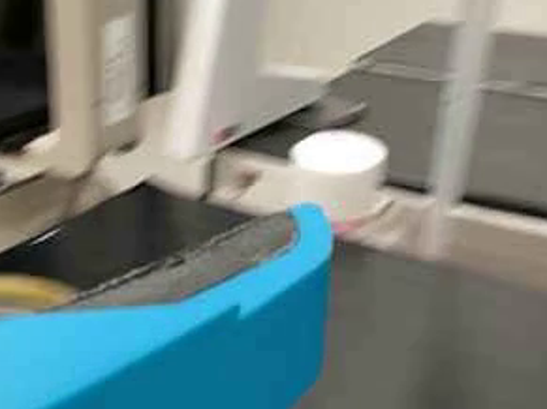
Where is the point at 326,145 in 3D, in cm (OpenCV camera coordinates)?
(2.5, -2.8, 39.4)

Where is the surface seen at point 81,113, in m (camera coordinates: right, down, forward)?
(-0.096, -0.046, 0.427)

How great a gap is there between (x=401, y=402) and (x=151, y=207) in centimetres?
17.8

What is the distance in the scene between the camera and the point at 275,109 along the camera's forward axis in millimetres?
524

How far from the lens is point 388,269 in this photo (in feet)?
1.096

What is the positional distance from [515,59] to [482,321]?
56.7 cm

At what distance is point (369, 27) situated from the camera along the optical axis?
124.8cm

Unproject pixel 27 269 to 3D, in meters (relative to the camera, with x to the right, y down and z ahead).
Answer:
(-0.093, 0.024, 0.331)

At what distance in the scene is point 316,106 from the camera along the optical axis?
0.574 m

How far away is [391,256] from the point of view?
0.345 m

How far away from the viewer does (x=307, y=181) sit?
0.375 metres

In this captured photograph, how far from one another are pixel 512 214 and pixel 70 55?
232mm

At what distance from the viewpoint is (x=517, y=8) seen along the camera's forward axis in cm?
112.0

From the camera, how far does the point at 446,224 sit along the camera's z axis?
1.265 ft

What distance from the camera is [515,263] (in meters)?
0.407
